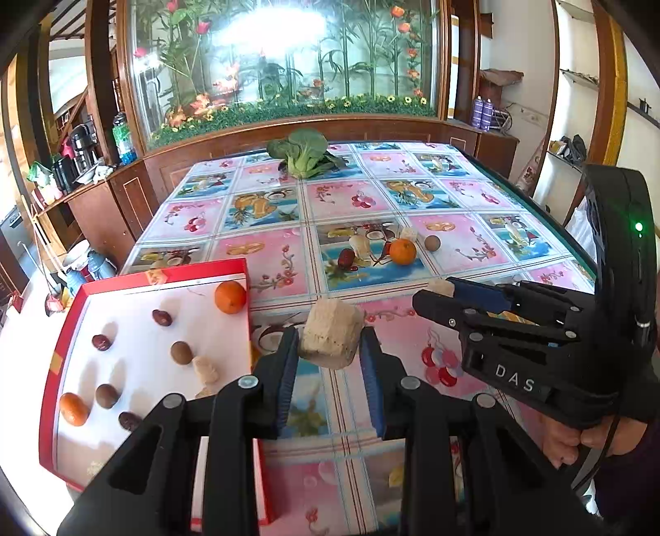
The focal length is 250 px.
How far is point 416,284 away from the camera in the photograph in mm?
281

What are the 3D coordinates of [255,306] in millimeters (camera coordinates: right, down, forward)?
(-77, 38, 266)

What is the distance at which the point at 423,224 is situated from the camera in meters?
0.370

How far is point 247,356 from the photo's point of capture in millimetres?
216

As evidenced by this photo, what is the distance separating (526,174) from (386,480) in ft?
5.601

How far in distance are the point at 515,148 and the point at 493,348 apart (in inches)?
76.05

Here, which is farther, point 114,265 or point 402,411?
point 114,265

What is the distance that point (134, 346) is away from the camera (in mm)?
208

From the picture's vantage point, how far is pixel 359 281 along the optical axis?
28.8 centimetres

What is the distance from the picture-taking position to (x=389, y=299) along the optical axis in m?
0.267

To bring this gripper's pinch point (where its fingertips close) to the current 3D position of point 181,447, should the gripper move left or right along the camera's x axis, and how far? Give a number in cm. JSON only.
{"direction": "left", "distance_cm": 4.2}

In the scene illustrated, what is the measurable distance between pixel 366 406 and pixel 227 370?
0.412 ft

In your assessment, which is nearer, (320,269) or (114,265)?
(320,269)

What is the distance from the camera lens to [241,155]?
2.105ft

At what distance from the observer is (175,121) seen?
103.3 centimetres

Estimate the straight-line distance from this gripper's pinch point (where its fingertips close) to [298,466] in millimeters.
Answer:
115

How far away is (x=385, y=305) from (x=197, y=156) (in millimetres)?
1351

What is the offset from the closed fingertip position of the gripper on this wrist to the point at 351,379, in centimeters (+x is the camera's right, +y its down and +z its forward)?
(2.1, 5.7, 7.3)

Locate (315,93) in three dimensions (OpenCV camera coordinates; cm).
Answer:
(-6.5, -97.6, 114.0)

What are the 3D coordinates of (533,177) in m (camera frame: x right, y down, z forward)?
(1.226, -0.557, 1.054)

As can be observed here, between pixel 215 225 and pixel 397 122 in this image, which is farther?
pixel 397 122

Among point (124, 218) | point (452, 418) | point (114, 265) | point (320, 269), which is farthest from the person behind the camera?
point (114, 265)

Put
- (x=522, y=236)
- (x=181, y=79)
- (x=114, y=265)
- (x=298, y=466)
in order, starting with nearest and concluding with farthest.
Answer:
(x=298, y=466)
(x=522, y=236)
(x=181, y=79)
(x=114, y=265)

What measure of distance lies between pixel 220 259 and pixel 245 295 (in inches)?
4.29

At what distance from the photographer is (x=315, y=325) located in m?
0.110

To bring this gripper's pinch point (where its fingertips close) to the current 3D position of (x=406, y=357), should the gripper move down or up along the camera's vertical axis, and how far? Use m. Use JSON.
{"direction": "down", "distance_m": 0.044}

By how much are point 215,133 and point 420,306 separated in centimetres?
138.1
